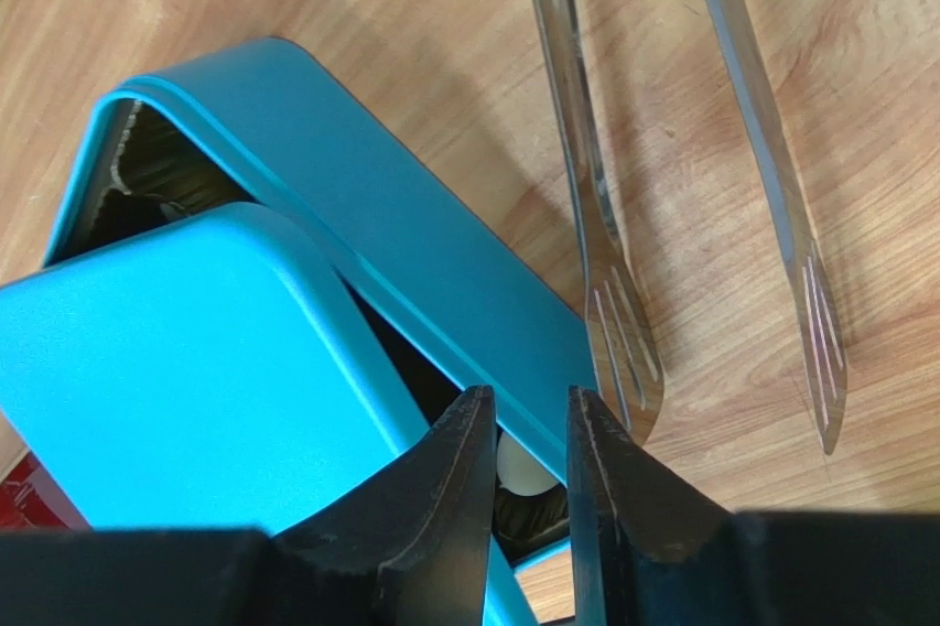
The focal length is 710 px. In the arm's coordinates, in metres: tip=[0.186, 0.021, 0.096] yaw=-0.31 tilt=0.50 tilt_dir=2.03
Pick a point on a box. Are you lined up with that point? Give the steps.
Box: at (379, 231)
Going straight down, the gripper lands at: (628, 242)
Gap right in the image ≈ -0.062 m
Gap up in the image ≈ 0.012 m
Image right, in the arm's axes = (cos(yaw), sin(yaw)) = (cos(-0.31), sin(-0.31)) = (0.952, -0.305)
Image up, in the arm's axes = (-sin(yaw), cos(yaw)) = (0.305, 0.952)
Move = gap right × image right + gap up × image up = -0.062 × (0.952, -0.305) + 0.012 × (0.305, 0.952) = (-0.055, 0.030) m
Target = tip + move = (0.186, 0.021) + (-0.055, 0.030) = (0.131, 0.051) m
Length of the move = √((-0.055)² + 0.030²) = 0.063 m
Lined up (within 0.02 m)? 0.063 ≥ 0.02, so no
